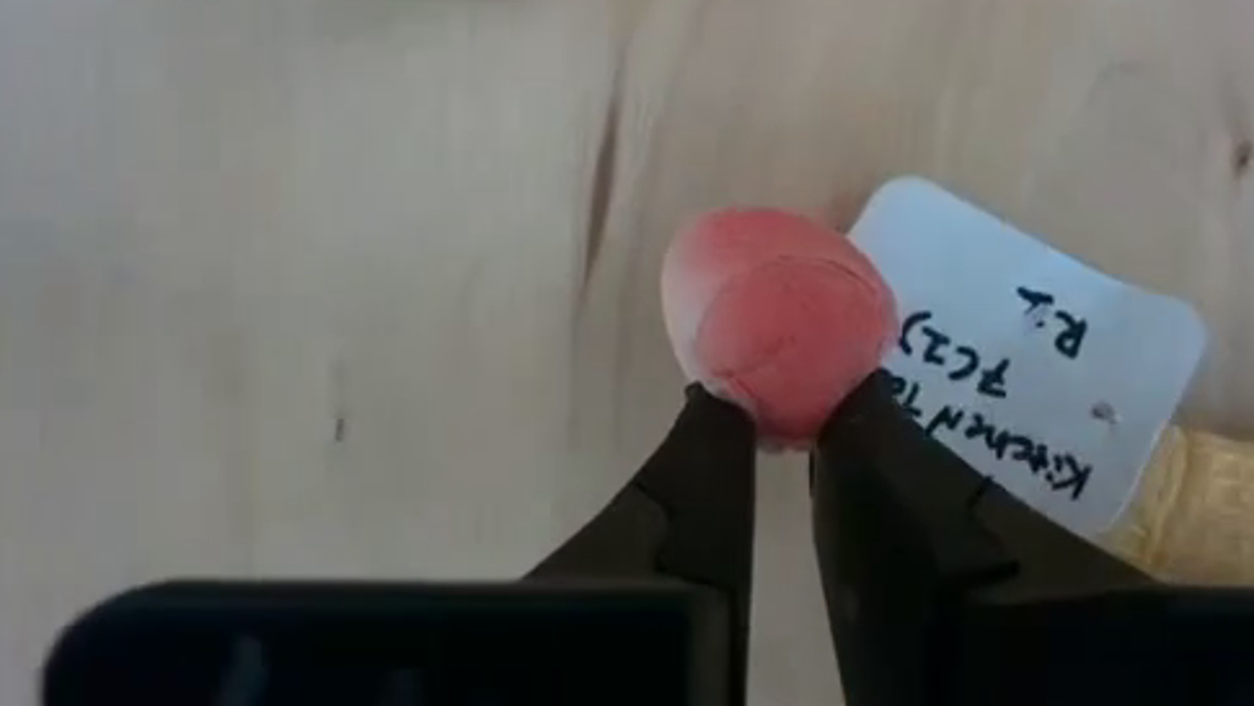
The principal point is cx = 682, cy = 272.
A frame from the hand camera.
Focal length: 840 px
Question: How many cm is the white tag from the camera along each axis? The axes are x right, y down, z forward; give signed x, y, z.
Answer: (4.1, 0.9, 9.5)

